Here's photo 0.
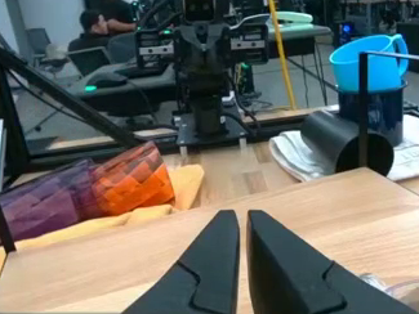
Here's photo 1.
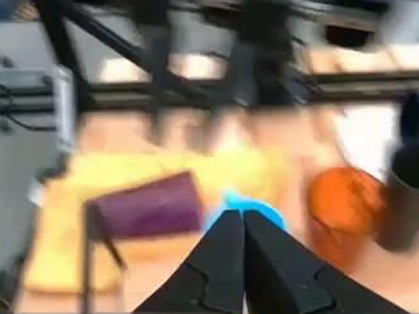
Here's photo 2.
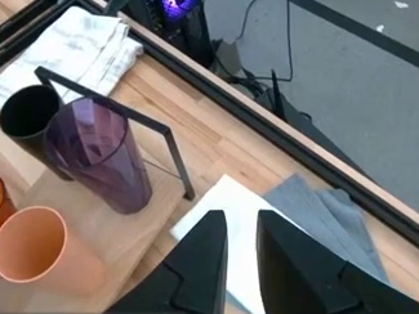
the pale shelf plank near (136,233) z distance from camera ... 21.1 inches
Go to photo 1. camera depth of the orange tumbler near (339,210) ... 17.4 inches
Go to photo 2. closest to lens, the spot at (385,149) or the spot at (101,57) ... The spot at (101,57)
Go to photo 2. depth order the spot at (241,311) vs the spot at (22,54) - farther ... The spot at (22,54)
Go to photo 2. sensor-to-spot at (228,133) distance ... 25.5 inches
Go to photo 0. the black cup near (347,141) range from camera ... 20.0 inches
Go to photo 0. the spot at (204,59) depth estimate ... 27.2 inches
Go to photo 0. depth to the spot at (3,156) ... 28.7 inches
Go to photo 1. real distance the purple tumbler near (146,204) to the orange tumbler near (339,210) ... 10.1 inches
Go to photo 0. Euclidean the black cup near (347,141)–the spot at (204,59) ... 11.4 inches
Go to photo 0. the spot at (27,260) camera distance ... 15.8 inches
